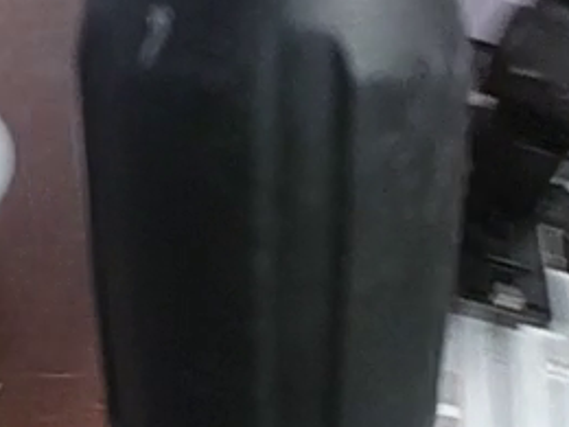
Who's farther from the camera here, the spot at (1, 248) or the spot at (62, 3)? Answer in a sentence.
Depth comparison of the spot at (1, 248) and the spot at (62, 3): the farther is the spot at (62, 3).
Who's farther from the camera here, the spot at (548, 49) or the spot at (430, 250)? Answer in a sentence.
Depth comparison of the spot at (548, 49) and the spot at (430, 250): the farther is the spot at (548, 49).
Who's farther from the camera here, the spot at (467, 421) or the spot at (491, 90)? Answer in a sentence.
Depth comparison of the spot at (467, 421) and the spot at (491, 90): the farther is the spot at (491, 90).
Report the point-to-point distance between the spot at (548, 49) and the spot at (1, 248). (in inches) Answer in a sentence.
The estimated distance from the spot at (1, 248) to the spot at (548, 49) is 11.1 in.
